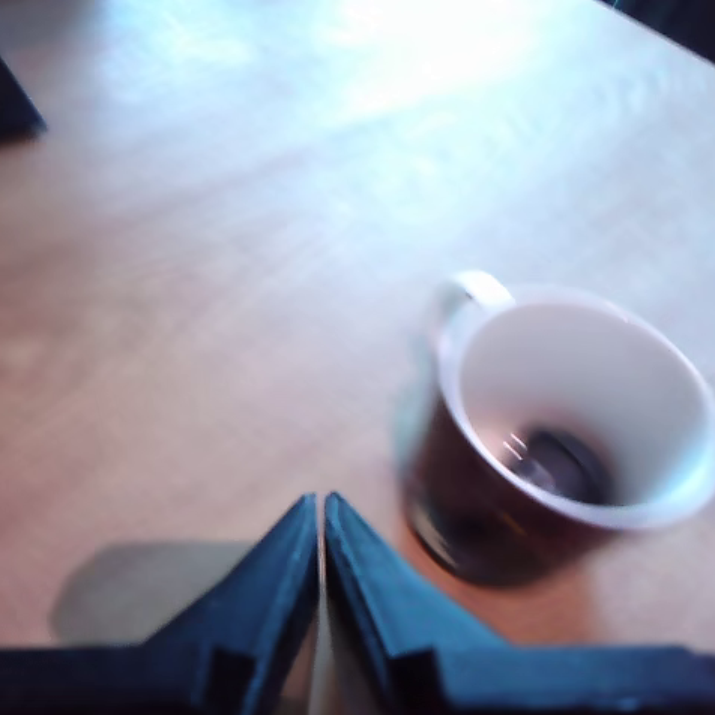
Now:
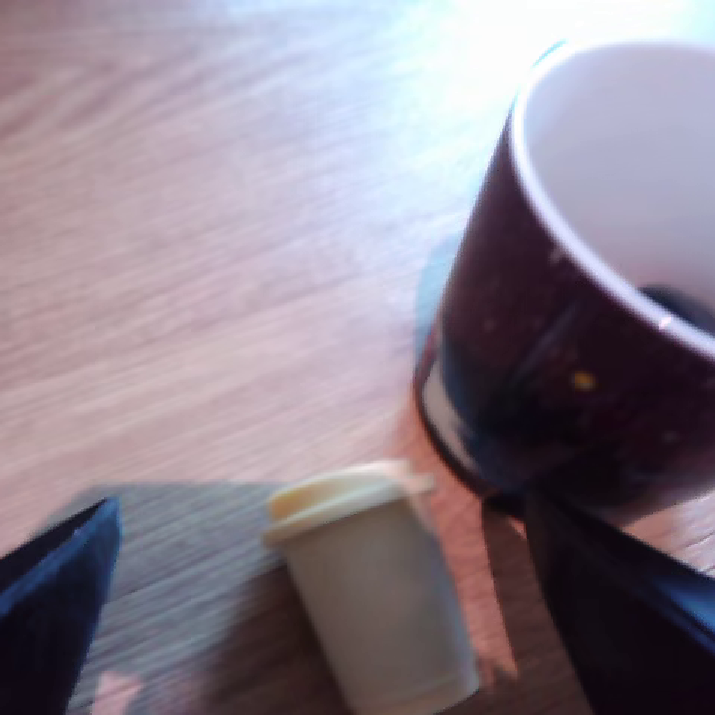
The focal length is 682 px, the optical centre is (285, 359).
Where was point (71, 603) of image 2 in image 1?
on the gripper
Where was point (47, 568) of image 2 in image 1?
on the gripper
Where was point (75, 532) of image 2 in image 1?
on the gripper
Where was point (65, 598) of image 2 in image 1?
on the gripper
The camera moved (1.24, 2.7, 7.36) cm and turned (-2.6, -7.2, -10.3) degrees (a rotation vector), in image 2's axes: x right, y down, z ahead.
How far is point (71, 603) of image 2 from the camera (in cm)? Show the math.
In image 1: it moves with the camera, so can't triangulate
Estimated depth ≈ 11.0 cm
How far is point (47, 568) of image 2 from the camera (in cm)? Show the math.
In image 1: it moves with the camera, so can't triangulate
Estimated depth ≈ 10.4 cm
